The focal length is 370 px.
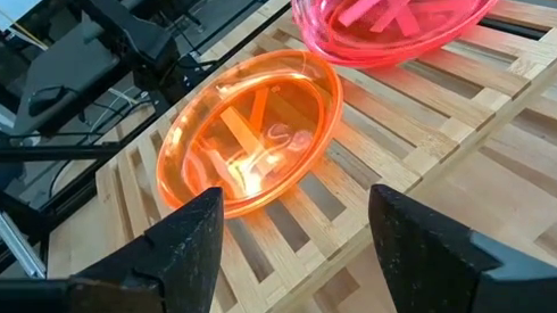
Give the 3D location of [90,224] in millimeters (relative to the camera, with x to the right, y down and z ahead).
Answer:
(-331, 120, 638)

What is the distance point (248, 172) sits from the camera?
26.4cm

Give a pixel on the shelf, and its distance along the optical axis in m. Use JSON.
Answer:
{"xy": [426, 115], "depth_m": 0.228}

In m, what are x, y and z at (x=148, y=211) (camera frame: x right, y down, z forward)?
(-0.108, 0.045, 0.304)

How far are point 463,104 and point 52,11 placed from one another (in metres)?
3.27

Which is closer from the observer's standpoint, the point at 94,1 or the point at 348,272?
the point at 348,272

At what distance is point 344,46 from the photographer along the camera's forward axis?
0.981 feet

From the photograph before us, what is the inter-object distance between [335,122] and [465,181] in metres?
0.21

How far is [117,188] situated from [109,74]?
0.67 m

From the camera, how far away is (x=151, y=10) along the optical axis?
87.7 centimetres

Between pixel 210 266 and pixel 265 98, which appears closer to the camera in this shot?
pixel 210 266

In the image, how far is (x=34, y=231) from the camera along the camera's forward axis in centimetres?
67.0

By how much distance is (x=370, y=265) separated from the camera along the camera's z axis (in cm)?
36.7

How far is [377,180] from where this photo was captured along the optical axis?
8.55 inches

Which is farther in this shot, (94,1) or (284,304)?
(94,1)

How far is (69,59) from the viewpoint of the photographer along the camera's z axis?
1086 millimetres

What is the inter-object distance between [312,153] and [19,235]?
0.63 m

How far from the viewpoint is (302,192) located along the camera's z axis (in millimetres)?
236
